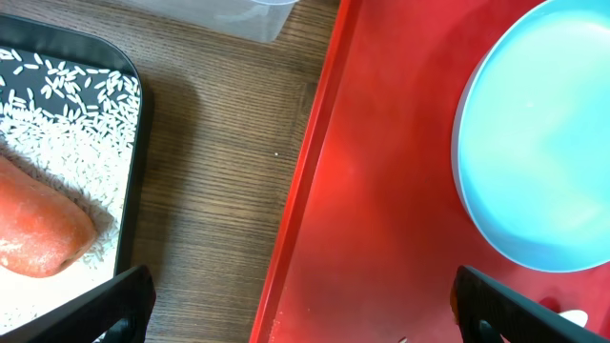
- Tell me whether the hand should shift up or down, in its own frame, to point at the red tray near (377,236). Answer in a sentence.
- In the gripper frame, pointing straight at the red tray near (377,236) requires the gripper to move down.
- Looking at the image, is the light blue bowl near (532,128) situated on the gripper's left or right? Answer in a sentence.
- Relative to the end effector, the light blue bowl near (532,128) falls on the right.
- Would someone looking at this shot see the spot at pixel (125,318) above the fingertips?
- No.
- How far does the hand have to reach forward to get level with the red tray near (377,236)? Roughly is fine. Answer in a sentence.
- Along the tool axis, the red tray near (377,236) sits beyond the tool tip by 10cm.
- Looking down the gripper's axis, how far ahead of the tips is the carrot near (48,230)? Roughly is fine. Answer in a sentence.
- Along where the gripper points, the separation between its tips and the carrot near (48,230) is 5cm.
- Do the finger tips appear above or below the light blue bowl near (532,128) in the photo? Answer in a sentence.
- In the photo, the finger tips are below the light blue bowl near (532,128).
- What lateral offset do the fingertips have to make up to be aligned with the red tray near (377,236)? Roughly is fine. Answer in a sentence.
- The lateral offset of the red tray near (377,236) from the gripper fingertips is 5cm to the right.
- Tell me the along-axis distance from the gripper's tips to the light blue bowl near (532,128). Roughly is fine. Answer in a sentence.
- In the gripper's forward direction, the gap from the tips to the light blue bowl near (532,128) measures 14cm.
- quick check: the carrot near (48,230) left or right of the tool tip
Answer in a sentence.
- To line up with the carrot near (48,230), the gripper must shift left.
